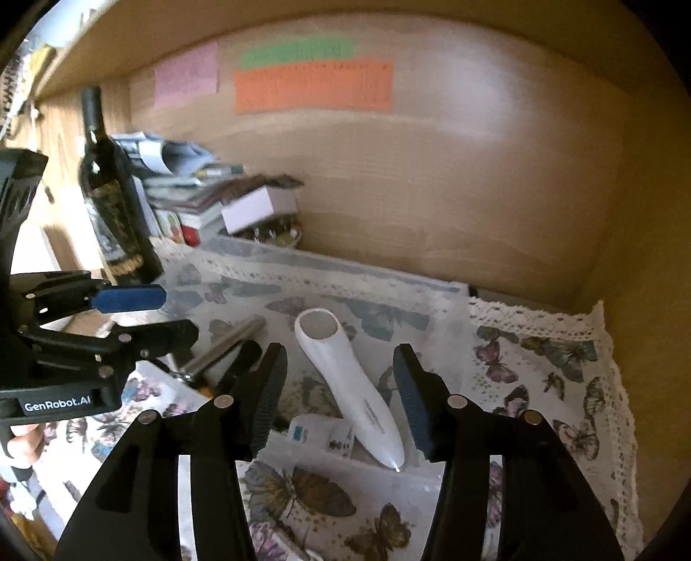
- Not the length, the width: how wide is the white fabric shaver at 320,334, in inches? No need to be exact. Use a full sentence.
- The width of the white fabric shaver at 320,334 is 1 inch.
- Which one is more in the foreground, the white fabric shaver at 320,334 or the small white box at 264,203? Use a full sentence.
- Comparing the white fabric shaver at 320,334 and the small white box at 264,203, the smaller distance from the camera belongs to the white fabric shaver.
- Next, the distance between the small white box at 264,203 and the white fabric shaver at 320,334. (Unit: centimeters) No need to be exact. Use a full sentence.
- The 3D distance between the small white box at 264,203 and the white fabric shaver at 320,334 comes to 16 centimeters.
